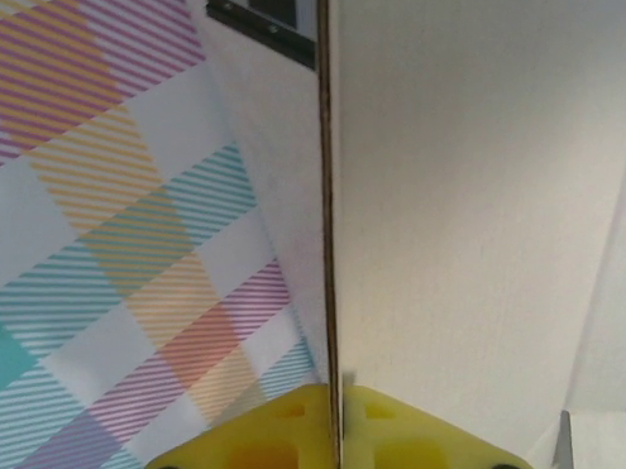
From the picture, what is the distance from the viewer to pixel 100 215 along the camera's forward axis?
440mm

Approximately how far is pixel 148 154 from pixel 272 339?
1.104 ft

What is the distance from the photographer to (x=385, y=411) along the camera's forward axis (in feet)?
0.263

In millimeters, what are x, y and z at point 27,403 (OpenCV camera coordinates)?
(-263, 156, 464)

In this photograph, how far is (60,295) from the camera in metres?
0.444

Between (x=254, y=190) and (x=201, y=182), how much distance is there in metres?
0.056

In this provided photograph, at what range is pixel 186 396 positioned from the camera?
614mm

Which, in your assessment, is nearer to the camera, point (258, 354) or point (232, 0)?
point (232, 0)

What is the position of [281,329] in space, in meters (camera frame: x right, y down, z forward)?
(-0.043, 0.131, 0.694)

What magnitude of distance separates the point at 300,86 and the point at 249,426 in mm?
310

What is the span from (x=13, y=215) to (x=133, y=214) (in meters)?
0.098

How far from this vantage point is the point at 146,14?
0.393 metres

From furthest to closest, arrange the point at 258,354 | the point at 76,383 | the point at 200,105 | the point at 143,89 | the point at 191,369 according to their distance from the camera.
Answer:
the point at 258,354 → the point at 191,369 → the point at 76,383 → the point at 200,105 → the point at 143,89

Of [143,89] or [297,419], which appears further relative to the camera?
[143,89]

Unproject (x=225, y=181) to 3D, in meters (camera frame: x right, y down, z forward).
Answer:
(-0.090, -0.055, 0.518)

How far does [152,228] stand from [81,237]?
6.6cm

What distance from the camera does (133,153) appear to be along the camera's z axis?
436 millimetres

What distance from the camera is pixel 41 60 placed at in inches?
14.08

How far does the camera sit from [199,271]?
1.787 ft

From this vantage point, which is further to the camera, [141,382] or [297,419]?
[141,382]

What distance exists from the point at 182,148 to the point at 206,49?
95 millimetres

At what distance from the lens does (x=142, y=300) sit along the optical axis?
1.667 feet

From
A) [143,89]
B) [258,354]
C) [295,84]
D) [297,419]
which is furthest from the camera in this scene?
[258,354]
